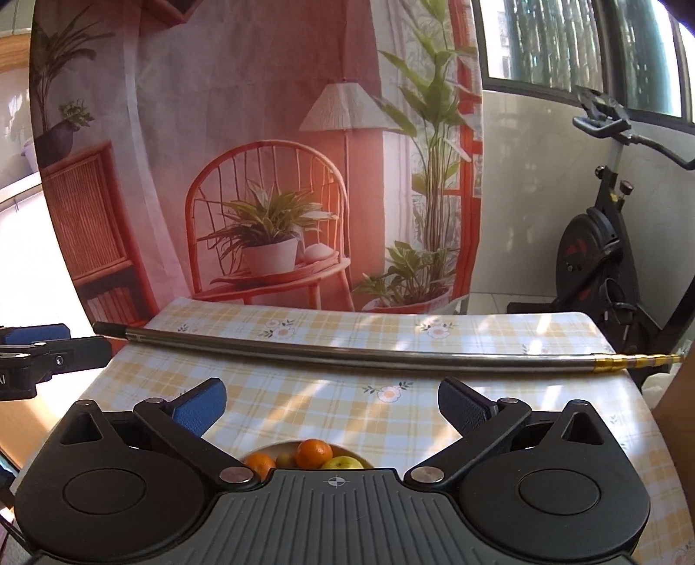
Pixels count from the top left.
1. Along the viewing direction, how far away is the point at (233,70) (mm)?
Somewhere near 541 millimetres.
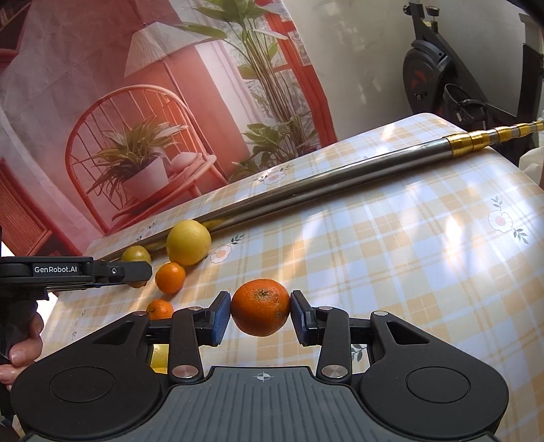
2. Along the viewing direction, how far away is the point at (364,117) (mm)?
Somewhere near 1183 millimetres.
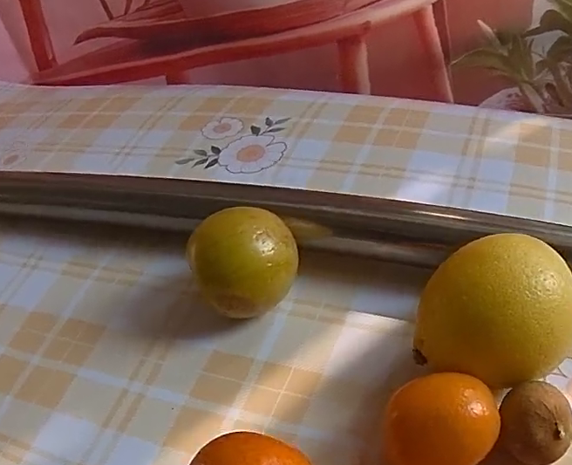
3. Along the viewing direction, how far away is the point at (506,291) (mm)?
Somewhere near 207 millimetres.
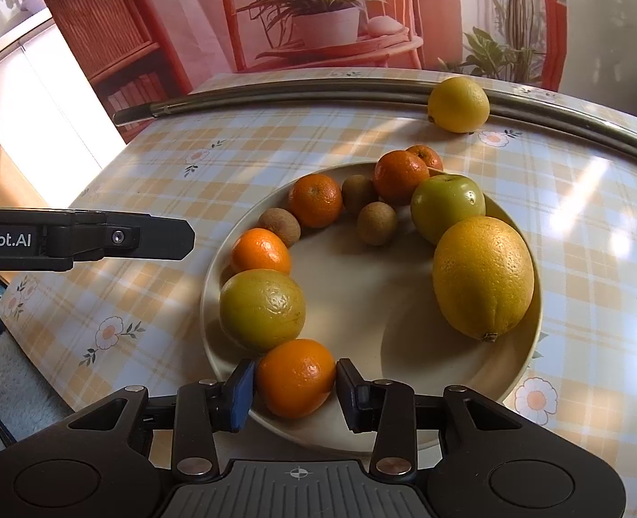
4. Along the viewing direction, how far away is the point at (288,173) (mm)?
Somewhere near 299 millimetres.
